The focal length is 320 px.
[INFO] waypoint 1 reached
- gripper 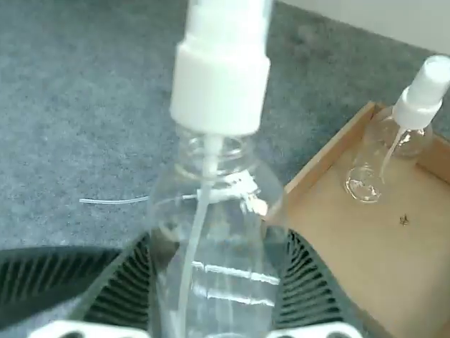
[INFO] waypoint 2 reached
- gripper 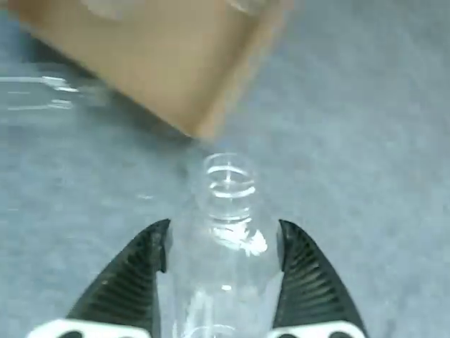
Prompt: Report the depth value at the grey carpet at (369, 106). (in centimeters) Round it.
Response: 27 centimetres

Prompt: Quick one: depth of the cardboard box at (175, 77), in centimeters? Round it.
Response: 26 centimetres

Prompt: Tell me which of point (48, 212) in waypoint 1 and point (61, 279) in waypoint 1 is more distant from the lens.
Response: point (48, 212) in waypoint 1

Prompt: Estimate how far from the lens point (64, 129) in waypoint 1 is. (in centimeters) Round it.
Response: 36 centimetres

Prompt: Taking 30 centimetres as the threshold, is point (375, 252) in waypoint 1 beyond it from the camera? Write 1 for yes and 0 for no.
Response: 0

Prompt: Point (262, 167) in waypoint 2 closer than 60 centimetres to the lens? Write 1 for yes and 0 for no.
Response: 1

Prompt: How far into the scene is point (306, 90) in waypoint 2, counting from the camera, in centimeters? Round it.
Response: 27 centimetres

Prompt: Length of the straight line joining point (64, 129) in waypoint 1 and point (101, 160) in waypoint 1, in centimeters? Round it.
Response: 6 centimetres

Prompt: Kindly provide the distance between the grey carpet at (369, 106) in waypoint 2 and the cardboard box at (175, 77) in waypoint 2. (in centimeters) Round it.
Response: 16 centimetres

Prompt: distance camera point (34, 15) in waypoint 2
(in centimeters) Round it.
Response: 24 centimetres

